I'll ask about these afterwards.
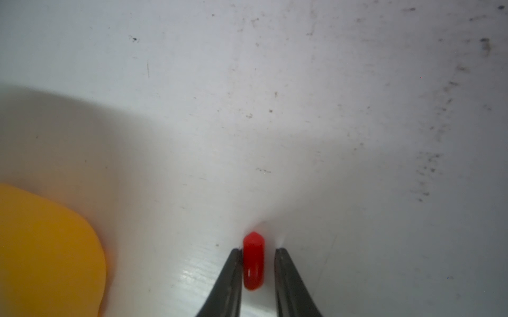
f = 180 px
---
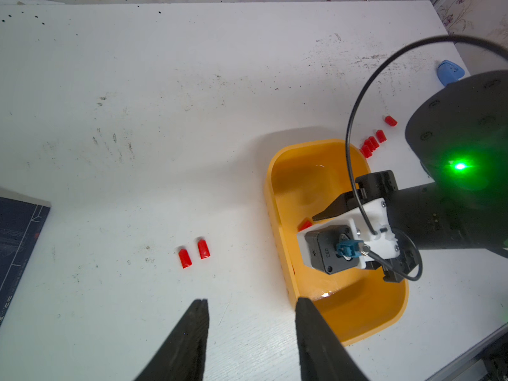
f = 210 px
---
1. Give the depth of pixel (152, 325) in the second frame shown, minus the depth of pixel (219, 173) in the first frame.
6.7 inches.
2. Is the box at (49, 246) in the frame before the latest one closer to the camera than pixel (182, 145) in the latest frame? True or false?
True.
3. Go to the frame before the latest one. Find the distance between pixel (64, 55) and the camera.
4.8 inches.
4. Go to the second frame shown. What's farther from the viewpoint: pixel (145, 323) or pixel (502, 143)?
Pixel (145, 323).
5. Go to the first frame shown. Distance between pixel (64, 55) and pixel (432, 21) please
8.9 inches.
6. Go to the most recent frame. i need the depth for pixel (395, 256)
8.1 inches.
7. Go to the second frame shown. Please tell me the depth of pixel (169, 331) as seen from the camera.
10.9 inches.
